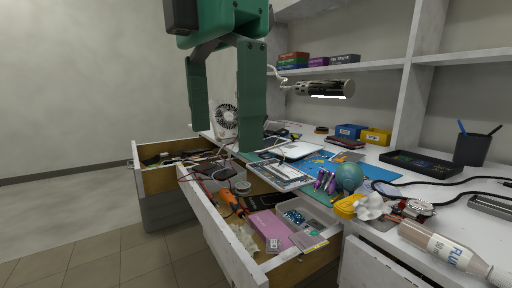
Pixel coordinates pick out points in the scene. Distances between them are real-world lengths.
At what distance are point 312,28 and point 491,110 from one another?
0.881 meters

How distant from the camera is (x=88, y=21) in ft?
7.235

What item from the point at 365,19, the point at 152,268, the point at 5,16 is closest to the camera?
the point at 365,19

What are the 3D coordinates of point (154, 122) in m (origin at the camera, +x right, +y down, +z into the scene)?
(-1.370, -0.290, 2.767)

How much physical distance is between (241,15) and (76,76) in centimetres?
293.6

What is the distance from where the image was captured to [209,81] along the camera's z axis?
2.724 metres

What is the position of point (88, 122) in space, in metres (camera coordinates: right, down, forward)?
(-1.960, -0.252, 2.399)

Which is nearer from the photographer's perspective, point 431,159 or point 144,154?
point 431,159

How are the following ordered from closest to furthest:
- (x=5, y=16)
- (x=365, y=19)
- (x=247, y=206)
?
(x=247, y=206) < (x=365, y=19) < (x=5, y=16)

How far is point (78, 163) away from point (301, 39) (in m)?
2.803

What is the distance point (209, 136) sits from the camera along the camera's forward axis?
0.991 meters

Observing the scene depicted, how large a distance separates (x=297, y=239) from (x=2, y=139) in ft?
10.323

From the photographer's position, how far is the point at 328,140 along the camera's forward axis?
85.5 centimetres

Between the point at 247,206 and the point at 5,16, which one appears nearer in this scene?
the point at 247,206

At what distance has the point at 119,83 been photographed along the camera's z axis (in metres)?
2.470

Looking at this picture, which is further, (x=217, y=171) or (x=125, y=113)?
(x=125, y=113)

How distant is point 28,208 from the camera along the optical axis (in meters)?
1.743

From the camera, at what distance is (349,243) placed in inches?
13.87

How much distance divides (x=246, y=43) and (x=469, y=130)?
0.907 meters

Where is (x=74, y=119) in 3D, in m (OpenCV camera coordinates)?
(-2.061, -0.278, 2.328)

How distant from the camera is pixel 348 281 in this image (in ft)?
1.201

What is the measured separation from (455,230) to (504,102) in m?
0.572

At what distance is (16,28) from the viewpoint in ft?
6.416
